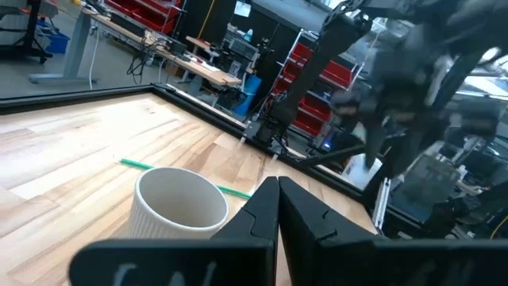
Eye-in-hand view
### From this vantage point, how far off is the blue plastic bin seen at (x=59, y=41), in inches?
114.9 in

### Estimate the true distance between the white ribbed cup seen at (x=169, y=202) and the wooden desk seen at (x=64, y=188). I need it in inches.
6.2 in

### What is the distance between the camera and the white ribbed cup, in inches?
10.0 in

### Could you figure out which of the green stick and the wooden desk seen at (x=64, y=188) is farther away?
the green stick

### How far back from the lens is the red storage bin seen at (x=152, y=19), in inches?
153.8 in

